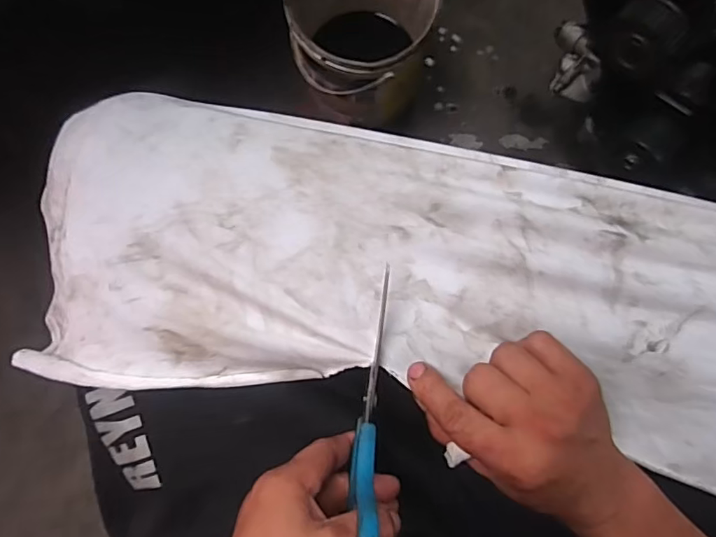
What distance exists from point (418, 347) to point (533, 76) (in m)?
0.60

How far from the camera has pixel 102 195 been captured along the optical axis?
355 millimetres

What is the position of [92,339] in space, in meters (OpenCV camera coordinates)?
(-0.176, 0.048, 0.362)

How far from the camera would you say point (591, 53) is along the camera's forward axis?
569mm

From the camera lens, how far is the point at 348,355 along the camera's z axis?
1.135 ft

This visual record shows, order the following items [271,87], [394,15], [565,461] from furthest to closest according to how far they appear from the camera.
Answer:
[271,87]
[394,15]
[565,461]

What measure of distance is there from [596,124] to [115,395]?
1.832 ft

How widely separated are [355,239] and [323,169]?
5.4 cm

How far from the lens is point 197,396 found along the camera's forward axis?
0.36 metres

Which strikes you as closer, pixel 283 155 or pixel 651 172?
pixel 283 155

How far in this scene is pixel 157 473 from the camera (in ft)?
1.18

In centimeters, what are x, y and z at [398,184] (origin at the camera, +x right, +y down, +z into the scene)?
(2.9, -5.8, 36.9)

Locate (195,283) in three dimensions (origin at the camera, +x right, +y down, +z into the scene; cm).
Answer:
(-10.6, 1.0, 35.6)

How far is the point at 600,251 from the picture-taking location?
0.36 m

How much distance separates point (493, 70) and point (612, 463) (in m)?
0.64

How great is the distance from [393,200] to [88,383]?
0.23 metres

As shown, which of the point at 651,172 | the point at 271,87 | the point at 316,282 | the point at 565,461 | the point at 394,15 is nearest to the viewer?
the point at 565,461

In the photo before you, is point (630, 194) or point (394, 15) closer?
point (630, 194)

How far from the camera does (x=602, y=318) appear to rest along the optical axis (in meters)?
0.36

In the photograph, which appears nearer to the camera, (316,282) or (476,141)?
(316,282)

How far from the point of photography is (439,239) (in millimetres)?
360

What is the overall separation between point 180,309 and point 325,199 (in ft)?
0.40

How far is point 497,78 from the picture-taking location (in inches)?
31.50
